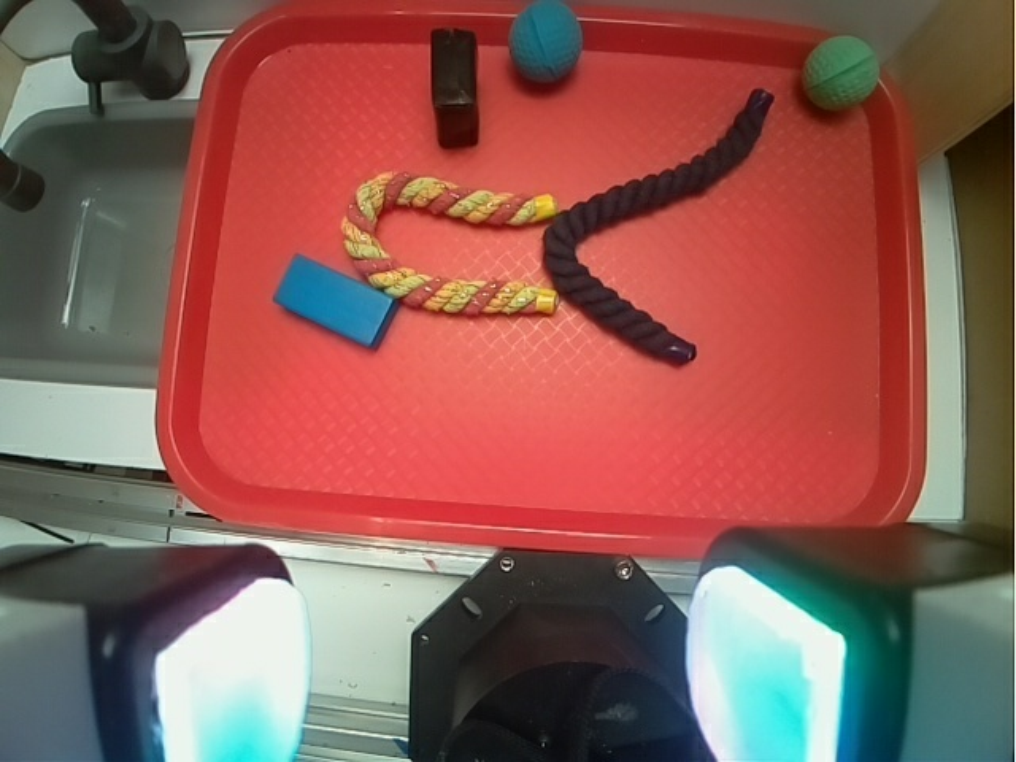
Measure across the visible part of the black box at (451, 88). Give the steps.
Real size ≈ 2.3 cm
Opposite edges: (432, 89), (477, 88)
Apparent size = √((477 − 432)² + (89 − 88)²) = 45 px
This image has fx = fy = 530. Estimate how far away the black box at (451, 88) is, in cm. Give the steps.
Depth = focal length × real size / apparent size = 530 × 2.3 / 45 = 27.1 cm
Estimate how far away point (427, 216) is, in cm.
29.4
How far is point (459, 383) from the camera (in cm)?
28.6
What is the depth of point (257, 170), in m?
0.302
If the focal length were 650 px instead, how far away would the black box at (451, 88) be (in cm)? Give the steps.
Depth = focal length × real size / apparent size = 650 × 2.3 / 45 = 33.2 cm
